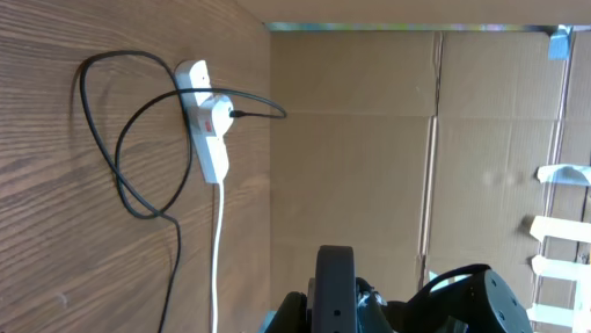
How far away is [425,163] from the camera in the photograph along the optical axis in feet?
3.281

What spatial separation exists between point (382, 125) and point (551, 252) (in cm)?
56.4

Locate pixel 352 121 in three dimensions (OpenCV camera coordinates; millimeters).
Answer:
(157, -123, 1026)

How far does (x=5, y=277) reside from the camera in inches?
11.93

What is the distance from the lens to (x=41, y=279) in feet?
1.101

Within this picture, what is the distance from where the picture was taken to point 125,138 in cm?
44.6

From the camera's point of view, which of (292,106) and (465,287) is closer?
(465,287)

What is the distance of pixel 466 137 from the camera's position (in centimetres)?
96.6

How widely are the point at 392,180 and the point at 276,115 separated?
0.367m

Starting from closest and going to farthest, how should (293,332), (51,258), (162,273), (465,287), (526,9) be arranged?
(293,332) → (465,287) → (51,258) → (162,273) → (526,9)

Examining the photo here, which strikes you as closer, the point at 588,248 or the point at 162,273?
the point at 162,273

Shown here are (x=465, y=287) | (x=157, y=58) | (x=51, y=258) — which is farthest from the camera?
(x=157, y=58)

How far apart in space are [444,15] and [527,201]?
20.68 inches

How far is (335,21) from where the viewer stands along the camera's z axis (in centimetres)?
91.6

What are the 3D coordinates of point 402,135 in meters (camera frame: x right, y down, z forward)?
(0.289, -0.084, 1.003)

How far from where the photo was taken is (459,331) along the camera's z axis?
239mm

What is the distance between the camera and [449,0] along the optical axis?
721 mm

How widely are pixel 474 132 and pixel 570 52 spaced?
28.6 cm

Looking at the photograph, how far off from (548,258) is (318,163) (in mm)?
674

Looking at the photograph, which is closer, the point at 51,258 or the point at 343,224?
the point at 51,258

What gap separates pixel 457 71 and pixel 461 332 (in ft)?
2.774

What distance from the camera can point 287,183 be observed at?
42.86 inches

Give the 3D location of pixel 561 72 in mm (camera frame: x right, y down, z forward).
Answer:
(653, -231, 893)
